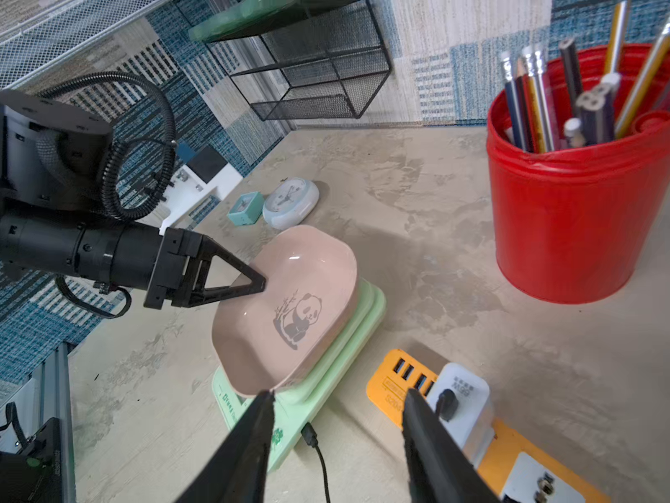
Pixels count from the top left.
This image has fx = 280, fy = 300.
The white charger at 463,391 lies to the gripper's right.
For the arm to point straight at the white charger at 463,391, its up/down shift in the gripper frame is 6.3 cm down.
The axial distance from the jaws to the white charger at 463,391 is 5.7 cm.
